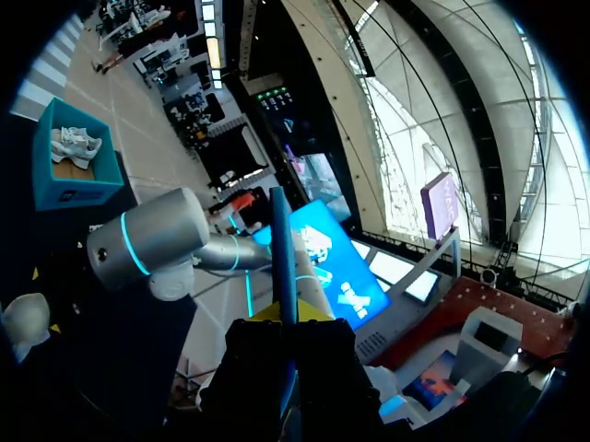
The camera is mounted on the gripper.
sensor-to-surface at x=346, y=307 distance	1.32 m
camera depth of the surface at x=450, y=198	1.77 m
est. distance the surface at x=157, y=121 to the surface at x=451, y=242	6.55 m
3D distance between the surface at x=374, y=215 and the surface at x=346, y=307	5.68 m
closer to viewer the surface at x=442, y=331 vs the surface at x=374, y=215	the surface at x=442, y=331
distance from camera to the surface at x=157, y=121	3.61 m
